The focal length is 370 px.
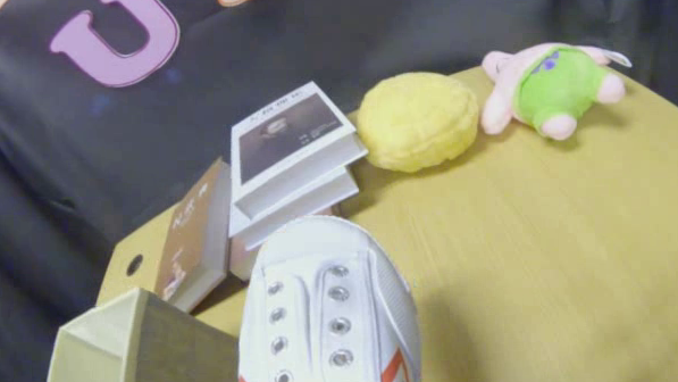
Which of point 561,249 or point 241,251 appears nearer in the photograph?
point 561,249

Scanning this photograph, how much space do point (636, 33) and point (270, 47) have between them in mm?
848

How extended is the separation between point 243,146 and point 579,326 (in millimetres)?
507

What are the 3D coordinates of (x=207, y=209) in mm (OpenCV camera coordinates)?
(-197, 23, 535)

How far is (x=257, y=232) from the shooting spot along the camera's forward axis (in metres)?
0.460

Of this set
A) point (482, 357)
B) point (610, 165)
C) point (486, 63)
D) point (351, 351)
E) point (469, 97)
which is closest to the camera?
point (351, 351)

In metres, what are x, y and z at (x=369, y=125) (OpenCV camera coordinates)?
(0.036, -0.097, 0.472)

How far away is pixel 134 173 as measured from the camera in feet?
2.911

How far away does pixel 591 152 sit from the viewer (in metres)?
0.390

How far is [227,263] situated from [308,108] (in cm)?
27.6

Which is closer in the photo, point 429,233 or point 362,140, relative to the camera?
point 429,233

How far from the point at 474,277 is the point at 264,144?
343mm

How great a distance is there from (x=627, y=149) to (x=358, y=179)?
37.3 centimetres

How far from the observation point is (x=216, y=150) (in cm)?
88.6

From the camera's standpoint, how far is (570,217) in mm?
337

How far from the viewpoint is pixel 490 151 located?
46.9cm

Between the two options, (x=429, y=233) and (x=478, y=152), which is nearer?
(x=429, y=233)

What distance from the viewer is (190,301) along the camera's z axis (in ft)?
1.470

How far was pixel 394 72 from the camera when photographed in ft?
2.531

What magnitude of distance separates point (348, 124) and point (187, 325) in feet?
1.009

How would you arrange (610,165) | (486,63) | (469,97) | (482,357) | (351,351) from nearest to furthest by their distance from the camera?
(351,351)
(482,357)
(610,165)
(469,97)
(486,63)

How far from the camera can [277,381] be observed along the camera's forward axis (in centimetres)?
12.9

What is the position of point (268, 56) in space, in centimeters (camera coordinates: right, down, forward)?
(-15.9, -33.8, 75.0)
